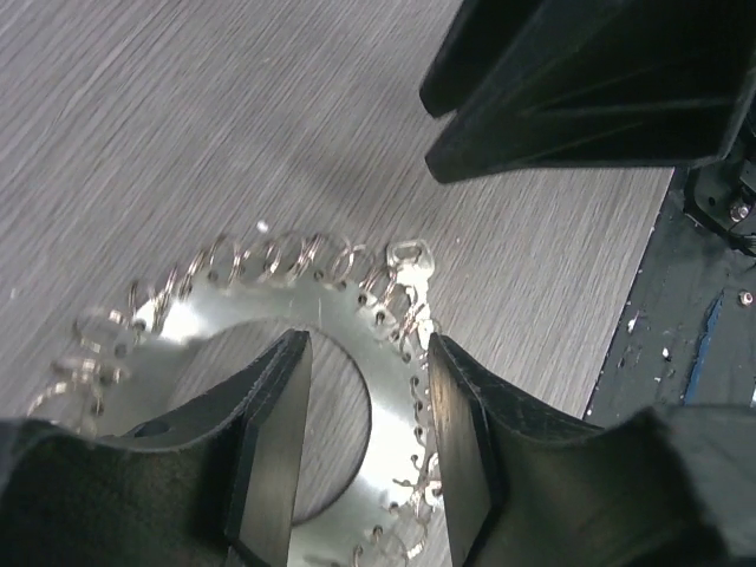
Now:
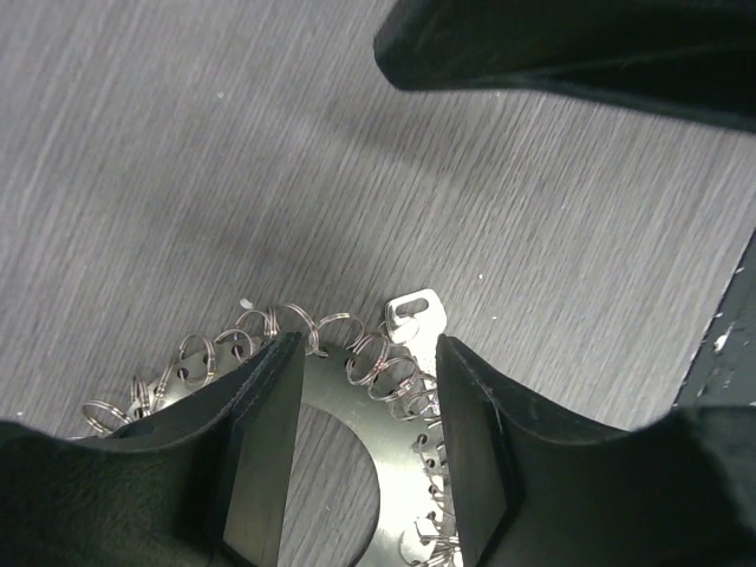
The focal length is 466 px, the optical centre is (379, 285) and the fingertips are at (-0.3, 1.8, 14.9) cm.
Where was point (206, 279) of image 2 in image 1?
[230, 198]
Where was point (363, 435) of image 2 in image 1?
[361, 363]
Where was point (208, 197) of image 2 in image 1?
[244, 133]
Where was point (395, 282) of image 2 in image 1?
[391, 231]
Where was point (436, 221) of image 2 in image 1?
[426, 190]
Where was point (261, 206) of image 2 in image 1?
[288, 149]
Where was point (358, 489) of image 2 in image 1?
[344, 413]
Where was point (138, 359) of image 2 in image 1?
[151, 259]
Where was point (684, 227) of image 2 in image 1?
[602, 231]
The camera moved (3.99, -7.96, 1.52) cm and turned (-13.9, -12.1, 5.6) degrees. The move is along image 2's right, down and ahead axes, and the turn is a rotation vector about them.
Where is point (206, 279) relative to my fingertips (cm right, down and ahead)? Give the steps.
Same point in image 1: (230, 198)
Lens distortion: small
Without the rotation = (230, 198) rotated by (13.9, 12.1, -5.6) degrees = (313, 91)
Parallax in y = 91 - 279 = -188 px
Pixels from centre = 91 - 285 = -194 px
Depth = (focal length * move down - pixels from centre * move ahead) / parallax = (466 * (-7.96) - (-194) * 1.52) / (-188) = (-3709.36 - (-294.88)) / (-188) = -3414.48 / (-188) = 18.2 cm
Right of the camera = (x - centre x) * depth / focal length = (206 - 379) * 18.2 / 466 = -6.8 cm
Down from the camera = (y - centre y) * depth / focal length = (279 - 285) * 18.2 / 466 = -0.2 cm
From the fingertips = (right, down, depth) - fingertips = (-6.8, -0.2, 18.2) - (-0.3, 1.8, 14.9) = (-6.5, -2.0, 3.3) cm
If I closed now, would that point be between the fingertips? no
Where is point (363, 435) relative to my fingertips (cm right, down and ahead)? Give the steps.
Same point in image 1: (361, 363)
Lens distortion: small
Without the rotation = (361, 363) rotated by (13.9, 12.1, -5.6) degrees = (462, 246)
Parallax in y = 246 - 435 = -189 px
Pixels from centre = 246 - 285 = -39 px
Depth = (focal length * move down - pixels from centre * move ahead) / parallax = (466 * (-7.96) - (-39) * 1.52) / (-189) = (-3709.36 - (-59.28)) / (-189) = -3650.08 / (-189) = 19.3 cm
Right of the camera = (x - centre x) * depth / focal length = (363 - 379) * 19.3 / 466 = -0.7 cm
Down from the camera = (y - centre y) * depth / focal length = (435 - 285) * 19.3 / 466 = 6.2 cm
From the fingertips = (right, down, depth) - fingertips = (-0.7, 6.2, 19.3) - (-0.3, 1.8, 14.9) = (-0.4, 4.4, 4.4) cm
If I closed now, would that point be between the fingertips? no
